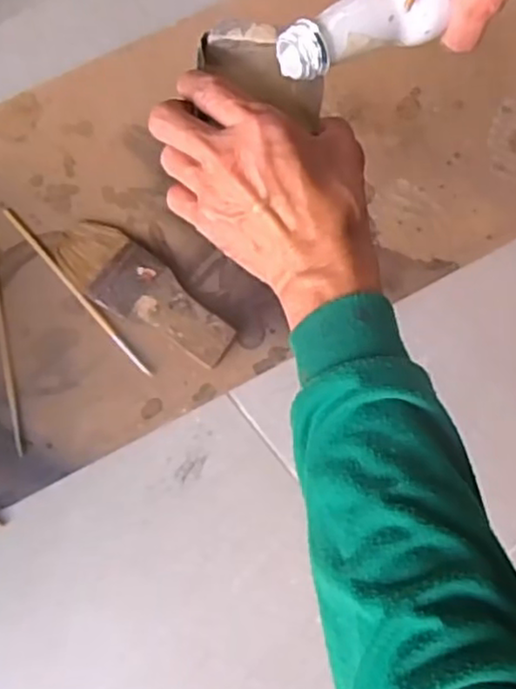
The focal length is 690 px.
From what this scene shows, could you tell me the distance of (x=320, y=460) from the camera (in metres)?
0.301

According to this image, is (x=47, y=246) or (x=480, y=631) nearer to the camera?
(x=480, y=631)

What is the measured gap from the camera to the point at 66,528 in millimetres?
521

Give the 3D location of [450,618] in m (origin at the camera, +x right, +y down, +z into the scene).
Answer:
(0.065, 0.092, 0.234)

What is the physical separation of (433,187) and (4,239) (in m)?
0.346

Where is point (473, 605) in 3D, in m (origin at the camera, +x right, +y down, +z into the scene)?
(0.075, 0.090, 0.240)

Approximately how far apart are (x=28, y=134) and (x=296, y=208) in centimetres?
31.5

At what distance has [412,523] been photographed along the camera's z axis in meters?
0.260

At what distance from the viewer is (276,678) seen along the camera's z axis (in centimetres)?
50.4

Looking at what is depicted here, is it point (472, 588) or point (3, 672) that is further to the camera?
point (3, 672)

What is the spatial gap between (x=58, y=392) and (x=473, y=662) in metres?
0.386

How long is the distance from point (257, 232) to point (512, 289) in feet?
0.924

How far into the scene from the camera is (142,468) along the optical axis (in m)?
0.528

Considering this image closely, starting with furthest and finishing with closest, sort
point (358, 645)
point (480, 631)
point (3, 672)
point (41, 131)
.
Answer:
point (41, 131) → point (3, 672) → point (358, 645) → point (480, 631)

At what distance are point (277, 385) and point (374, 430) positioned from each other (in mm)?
244

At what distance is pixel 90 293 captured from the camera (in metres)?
0.528

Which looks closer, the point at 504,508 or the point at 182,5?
the point at 504,508

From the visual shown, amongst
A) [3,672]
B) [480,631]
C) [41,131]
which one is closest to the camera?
[480,631]

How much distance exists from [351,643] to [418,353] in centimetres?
31.1

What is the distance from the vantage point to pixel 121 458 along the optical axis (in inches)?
20.82

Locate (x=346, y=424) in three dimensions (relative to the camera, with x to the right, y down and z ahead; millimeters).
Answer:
(39, 35, 300)

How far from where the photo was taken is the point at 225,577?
0.515 meters

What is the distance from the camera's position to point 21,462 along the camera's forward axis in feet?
1.718
